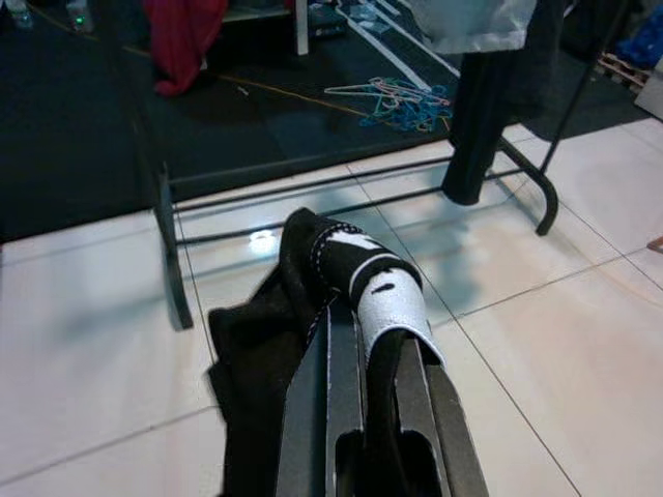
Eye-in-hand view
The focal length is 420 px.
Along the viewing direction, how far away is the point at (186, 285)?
99.3 cm.

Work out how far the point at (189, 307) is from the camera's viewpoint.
The point at (189, 307) sits about 95.6 cm away.

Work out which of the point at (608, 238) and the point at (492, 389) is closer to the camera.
The point at (492, 389) is the nearer one.

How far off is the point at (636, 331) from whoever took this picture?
About 97.7 cm from the camera.

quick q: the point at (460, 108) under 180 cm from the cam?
yes

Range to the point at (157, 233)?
It's roughly 109.4 cm from the lens.

